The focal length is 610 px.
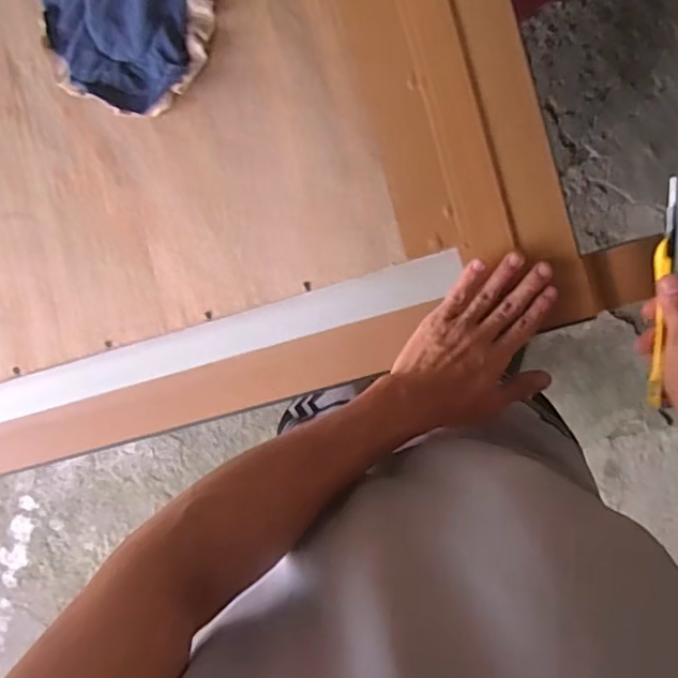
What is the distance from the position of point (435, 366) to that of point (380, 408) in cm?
6.6

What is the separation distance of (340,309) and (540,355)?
0.875 metres

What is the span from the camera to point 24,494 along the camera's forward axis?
156.5cm

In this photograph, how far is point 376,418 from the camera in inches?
17.60

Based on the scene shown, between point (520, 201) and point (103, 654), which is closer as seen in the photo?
point (103, 654)

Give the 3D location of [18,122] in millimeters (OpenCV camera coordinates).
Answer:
(-298, -202, 582)

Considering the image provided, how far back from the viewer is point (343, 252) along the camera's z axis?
53.9cm

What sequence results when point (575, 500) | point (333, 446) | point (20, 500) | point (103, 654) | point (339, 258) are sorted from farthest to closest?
1. point (20, 500)
2. point (339, 258)
3. point (333, 446)
4. point (575, 500)
5. point (103, 654)

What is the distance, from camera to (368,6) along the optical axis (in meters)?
0.512

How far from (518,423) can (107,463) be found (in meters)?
1.183

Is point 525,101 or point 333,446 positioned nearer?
point 333,446

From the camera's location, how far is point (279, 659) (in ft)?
0.936

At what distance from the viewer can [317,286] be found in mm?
551

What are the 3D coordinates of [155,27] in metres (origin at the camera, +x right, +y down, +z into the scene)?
(-0.156, -0.267, 0.530)

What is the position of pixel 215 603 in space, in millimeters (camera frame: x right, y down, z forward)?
(-70, 151, 353)

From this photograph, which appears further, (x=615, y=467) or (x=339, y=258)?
(x=615, y=467)

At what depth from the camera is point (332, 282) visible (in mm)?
544

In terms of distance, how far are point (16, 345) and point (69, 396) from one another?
7.3cm

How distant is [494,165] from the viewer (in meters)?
0.510

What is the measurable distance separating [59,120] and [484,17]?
38.9cm

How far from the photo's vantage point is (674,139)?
1164 mm

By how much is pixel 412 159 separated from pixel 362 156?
44mm

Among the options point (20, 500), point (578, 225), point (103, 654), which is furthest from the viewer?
point (20, 500)
